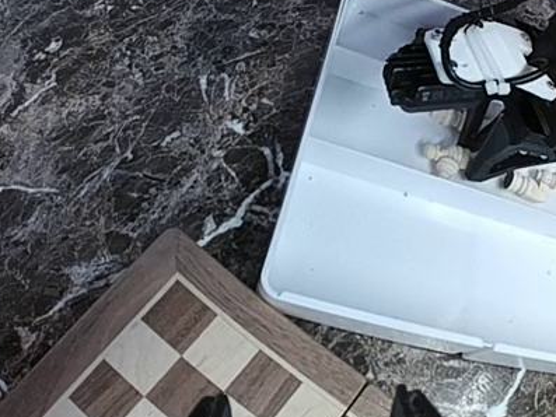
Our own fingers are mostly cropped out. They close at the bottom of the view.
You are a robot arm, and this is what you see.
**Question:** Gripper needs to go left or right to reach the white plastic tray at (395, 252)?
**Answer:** Right.

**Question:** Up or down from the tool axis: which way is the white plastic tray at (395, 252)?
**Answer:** Down.

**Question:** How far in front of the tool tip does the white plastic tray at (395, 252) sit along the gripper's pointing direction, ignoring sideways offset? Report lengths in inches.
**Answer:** 8 in.

